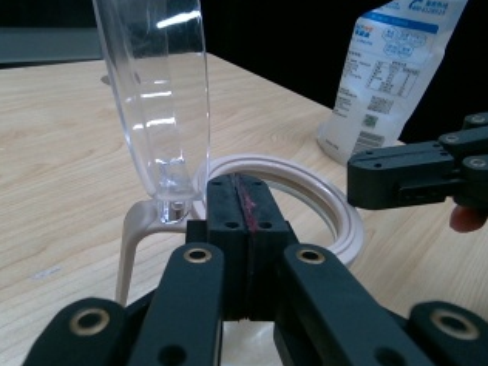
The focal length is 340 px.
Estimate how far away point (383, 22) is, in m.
0.313
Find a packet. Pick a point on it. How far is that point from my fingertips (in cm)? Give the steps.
Where the fingertips would meet: pixel (229, 206), depth ≈ 11.4 cm
Packet: pixel (402, 31), depth ≈ 30.6 cm
Ahead = object depth − fingertip depth = 30.6 − 11.4 = 19.2 cm
Right of the fingertips ≈ 17.6 cm
Down from the fingertips ≈ -14.8 cm
Total distance = √(ahead² + right² + down²) = √(19.2² + 17.6² + (-14.8)²) = 30.0 cm
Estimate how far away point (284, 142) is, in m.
0.407
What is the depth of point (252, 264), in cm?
8.0
